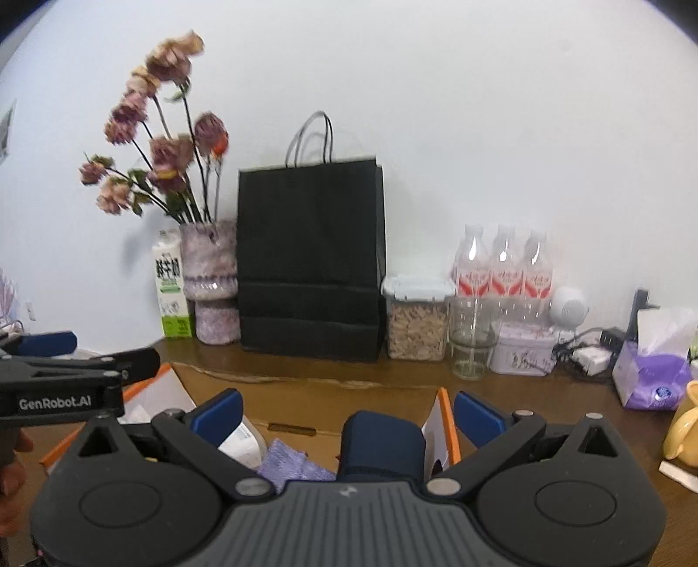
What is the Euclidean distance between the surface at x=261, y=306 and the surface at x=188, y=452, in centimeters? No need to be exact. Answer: approximately 51cm
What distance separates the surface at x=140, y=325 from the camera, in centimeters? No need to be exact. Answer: approximately 79cm
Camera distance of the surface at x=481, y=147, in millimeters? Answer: approximately 497mm
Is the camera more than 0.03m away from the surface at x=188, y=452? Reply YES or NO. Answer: YES
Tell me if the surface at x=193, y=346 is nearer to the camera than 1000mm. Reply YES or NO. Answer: YES
